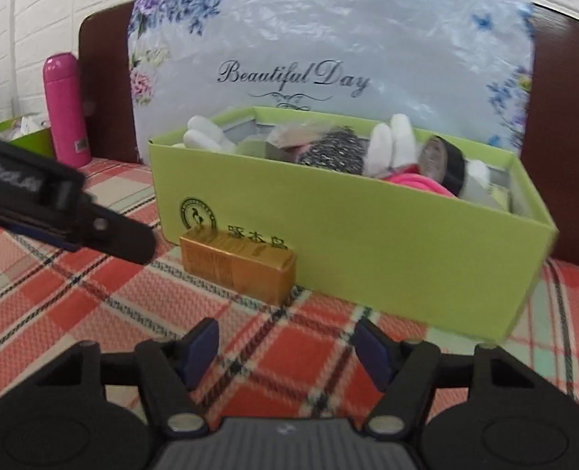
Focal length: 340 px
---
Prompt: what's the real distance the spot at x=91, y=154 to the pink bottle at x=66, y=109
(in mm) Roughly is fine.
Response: distance from the spot at x=91, y=154 to the pink bottle at x=66, y=109 is roughly 112 millimeters

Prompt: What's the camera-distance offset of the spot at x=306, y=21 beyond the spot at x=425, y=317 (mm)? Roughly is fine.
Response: How much farther the spot at x=306, y=21 is than the spot at x=425, y=317 from the camera: 92 millimeters.

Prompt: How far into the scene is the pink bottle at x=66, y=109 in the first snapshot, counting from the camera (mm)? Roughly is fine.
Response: Along the camera's viewing axis, the pink bottle at x=66, y=109 in the first snapshot is 432 millimeters out.

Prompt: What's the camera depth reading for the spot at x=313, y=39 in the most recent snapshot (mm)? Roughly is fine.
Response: The depth of the spot at x=313, y=39 in the most recent snapshot is 300 millimeters.

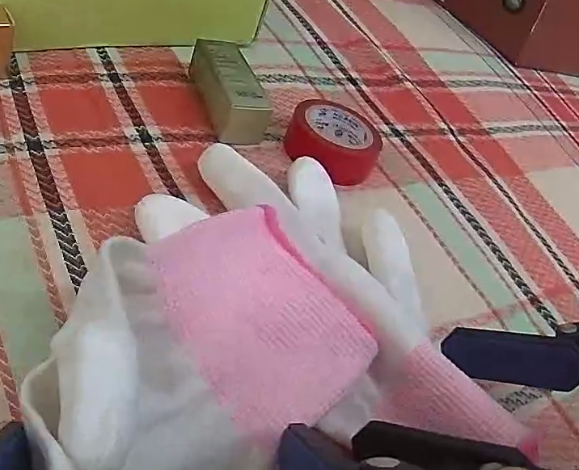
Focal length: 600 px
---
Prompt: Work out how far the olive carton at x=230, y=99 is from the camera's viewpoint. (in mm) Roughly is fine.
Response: Looking through the camera, the olive carton at x=230, y=99 is about 267 millimeters away.

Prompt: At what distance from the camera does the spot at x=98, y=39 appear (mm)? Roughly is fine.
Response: The distance between the lens and the spot at x=98, y=39 is 295 millimeters.

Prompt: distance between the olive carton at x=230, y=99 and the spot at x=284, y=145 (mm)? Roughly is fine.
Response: The 3D distance between the olive carton at x=230, y=99 and the spot at x=284, y=145 comes to 40 millimeters.

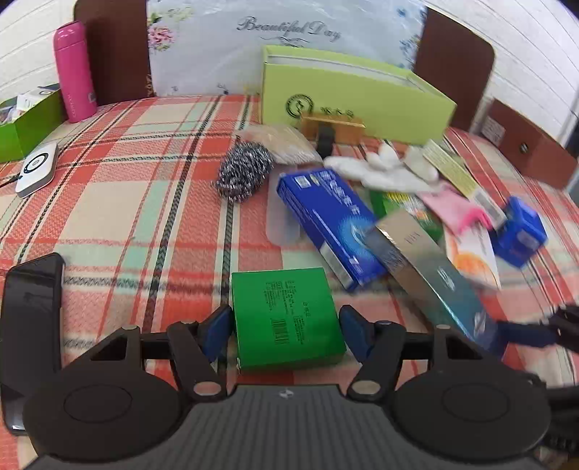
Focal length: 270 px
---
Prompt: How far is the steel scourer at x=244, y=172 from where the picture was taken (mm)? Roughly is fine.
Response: The range from the camera to the steel scourer at x=244, y=172 is 212 millimeters.

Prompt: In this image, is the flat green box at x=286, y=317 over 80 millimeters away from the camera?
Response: Yes

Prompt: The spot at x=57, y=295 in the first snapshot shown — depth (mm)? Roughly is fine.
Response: The picture puts the spot at x=57, y=295 in the first snapshot shown at a depth of 213 millimeters.

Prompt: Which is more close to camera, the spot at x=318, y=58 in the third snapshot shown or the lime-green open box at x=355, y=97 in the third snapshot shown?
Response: Of the spot at x=318, y=58 in the third snapshot shown and the lime-green open box at x=355, y=97 in the third snapshot shown, the one in front from the camera's view is the lime-green open box at x=355, y=97 in the third snapshot shown.

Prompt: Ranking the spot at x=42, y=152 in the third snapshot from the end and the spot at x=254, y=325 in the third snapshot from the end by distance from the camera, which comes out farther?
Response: As for the spot at x=42, y=152 in the third snapshot from the end and the spot at x=254, y=325 in the third snapshot from the end, the farther away is the spot at x=42, y=152 in the third snapshot from the end.

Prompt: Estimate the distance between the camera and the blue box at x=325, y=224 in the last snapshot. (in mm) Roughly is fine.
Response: From the lens, the blue box at x=325, y=224 in the last snapshot is about 192 millimeters away.

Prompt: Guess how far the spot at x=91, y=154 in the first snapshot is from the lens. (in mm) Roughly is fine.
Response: The distance between the lens and the spot at x=91, y=154 in the first snapshot is 530 millimeters.

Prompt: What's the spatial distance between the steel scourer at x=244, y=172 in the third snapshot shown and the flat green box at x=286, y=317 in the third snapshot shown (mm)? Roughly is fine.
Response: Taking depth into account, the steel scourer at x=244, y=172 in the third snapshot shown and the flat green box at x=286, y=317 in the third snapshot shown are 128 millimeters apart.

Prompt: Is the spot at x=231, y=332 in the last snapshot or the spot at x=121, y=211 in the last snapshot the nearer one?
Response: Between the spot at x=231, y=332 in the last snapshot and the spot at x=121, y=211 in the last snapshot, the one closer to the camera is the spot at x=231, y=332 in the last snapshot.

